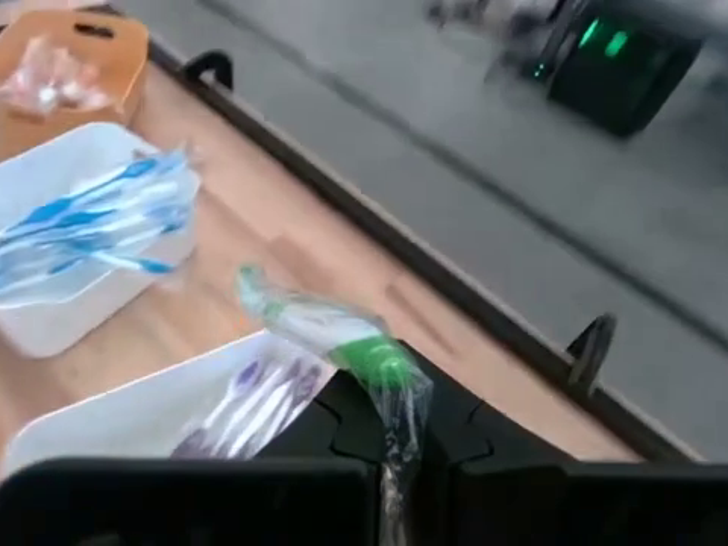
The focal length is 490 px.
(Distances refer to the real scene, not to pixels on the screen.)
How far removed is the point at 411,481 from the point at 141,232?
378 millimetres

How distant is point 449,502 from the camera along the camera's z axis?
0.06m

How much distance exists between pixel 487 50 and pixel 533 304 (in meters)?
2.12

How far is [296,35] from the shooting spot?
113.69 inches

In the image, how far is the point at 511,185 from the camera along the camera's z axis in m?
2.28

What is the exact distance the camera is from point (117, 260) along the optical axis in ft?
1.25

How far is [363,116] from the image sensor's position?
2.44 meters

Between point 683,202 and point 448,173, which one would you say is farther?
point 683,202

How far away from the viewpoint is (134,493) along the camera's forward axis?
0.04 meters

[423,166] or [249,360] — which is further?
[423,166]

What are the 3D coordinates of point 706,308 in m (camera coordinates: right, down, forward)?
(1.323, 0.139, 1.973)

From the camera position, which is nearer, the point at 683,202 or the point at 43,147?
the point at 43,147

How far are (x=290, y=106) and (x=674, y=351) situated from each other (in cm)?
190.8

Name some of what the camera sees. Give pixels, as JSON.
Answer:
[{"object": "wrapped green toothbrush", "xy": [332, 337]}]

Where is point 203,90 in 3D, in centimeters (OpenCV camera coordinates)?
(-21.7, -24.7, 65.5)

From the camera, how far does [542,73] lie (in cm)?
305.8

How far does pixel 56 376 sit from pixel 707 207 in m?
2.89

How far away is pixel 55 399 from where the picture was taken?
14.24 inches
